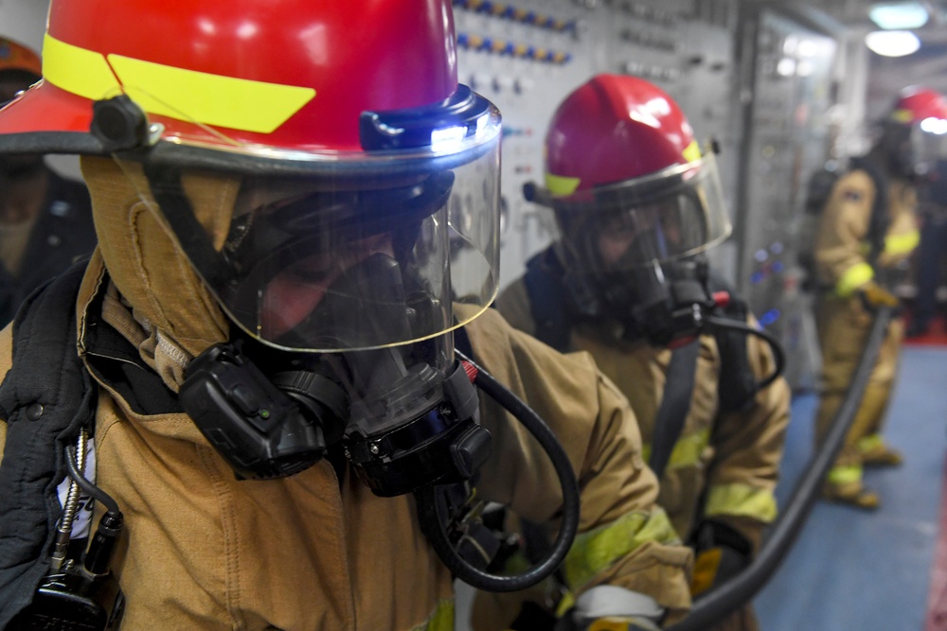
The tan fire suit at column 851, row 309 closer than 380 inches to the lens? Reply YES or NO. YES
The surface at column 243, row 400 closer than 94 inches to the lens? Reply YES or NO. YES
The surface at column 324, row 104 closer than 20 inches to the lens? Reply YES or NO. NO
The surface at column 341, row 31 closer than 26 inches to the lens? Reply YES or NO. NO
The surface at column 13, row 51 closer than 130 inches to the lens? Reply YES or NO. YES
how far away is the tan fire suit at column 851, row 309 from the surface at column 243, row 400 3602 millimeters
